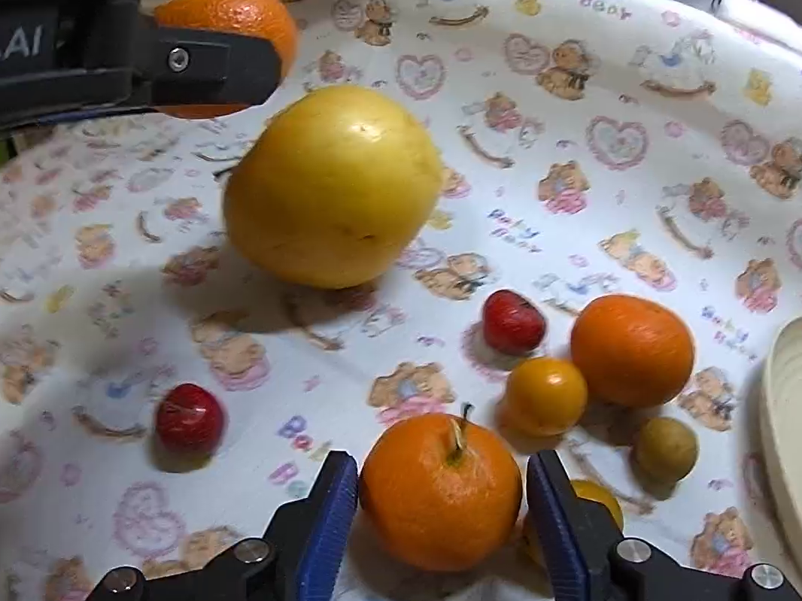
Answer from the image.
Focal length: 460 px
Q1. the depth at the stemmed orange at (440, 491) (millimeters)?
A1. 108 millimeters.

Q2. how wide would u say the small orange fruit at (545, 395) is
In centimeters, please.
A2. 2.9 centimeters.

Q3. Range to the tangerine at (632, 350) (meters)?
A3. 0.150 meters.

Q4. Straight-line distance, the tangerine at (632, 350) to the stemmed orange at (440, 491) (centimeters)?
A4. 8.5 centimeters.

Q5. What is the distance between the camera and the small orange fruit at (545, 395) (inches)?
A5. 5.8 inches.

